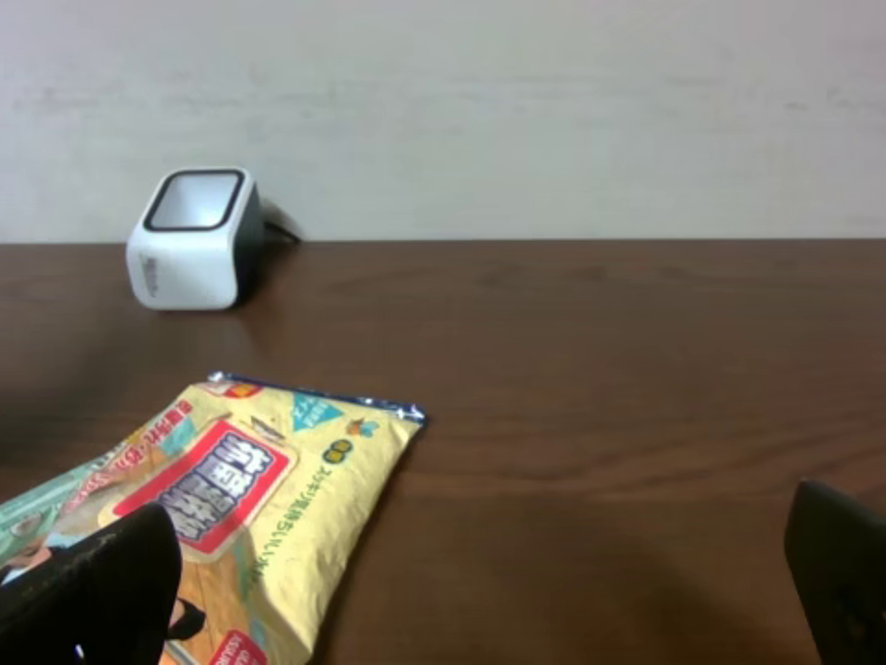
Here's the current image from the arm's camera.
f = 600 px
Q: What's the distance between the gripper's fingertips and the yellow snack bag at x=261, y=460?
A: I'd put it at 222mm.
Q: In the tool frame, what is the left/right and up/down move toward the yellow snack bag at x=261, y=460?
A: Go 101mm left and 108mm down.
